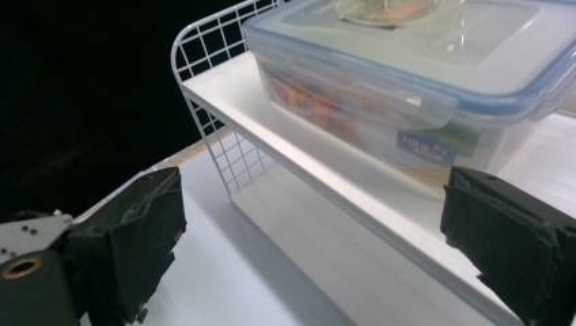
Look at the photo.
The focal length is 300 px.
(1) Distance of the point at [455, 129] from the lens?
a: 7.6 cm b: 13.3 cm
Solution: b
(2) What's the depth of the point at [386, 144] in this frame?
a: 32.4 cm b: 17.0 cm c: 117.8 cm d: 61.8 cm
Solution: b
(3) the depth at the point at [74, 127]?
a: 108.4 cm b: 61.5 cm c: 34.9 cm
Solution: a
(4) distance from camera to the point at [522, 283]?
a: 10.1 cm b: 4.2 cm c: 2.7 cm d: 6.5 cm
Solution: d
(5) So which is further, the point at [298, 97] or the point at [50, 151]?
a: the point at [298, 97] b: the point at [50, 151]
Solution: b
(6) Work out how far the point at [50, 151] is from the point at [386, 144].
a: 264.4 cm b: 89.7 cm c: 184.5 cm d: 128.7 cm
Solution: d
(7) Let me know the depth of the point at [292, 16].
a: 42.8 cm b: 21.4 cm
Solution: b
